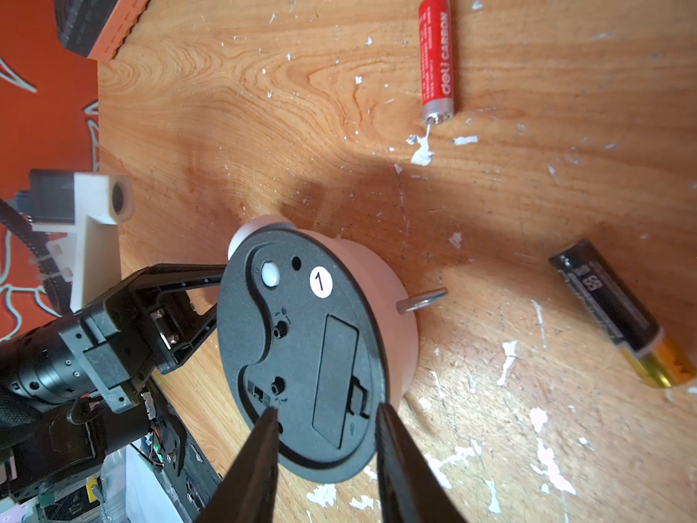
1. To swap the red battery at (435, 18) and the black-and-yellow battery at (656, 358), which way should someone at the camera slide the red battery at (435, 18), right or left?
right
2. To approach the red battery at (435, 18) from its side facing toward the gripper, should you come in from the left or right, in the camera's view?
left
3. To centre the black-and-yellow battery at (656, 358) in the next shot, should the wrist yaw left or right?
right
